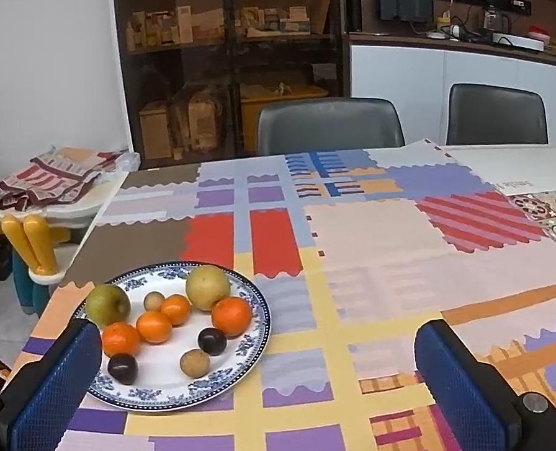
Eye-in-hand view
what depth is the tabletop near column 387, row 289 at -> 42.8 cm
Of the blue-rimmed plate near column 164, row 363 and the spot at pixel column 288, row 262, which has the smaller depth? -> the blue-rimmed plate near column 164, row 363
I'd like the distance from the camera to the spot at pixel column 330, row 344. -> 35.9 cm
ok so the spot at pixel column 36, row 79 and the spot at pixel column 33, row 376, which one is further away from the camera in this shot -> the spot at pixel column 36, row 79
How far does the tabletop near column 387, row 289 sit from the blue-rimmed plate near column 164, row 363? -> 25.8 cm
what is distance between the spot at pixel column 330, row 344 and the spot at pixel column 48, row 401 -> 31.5 cm
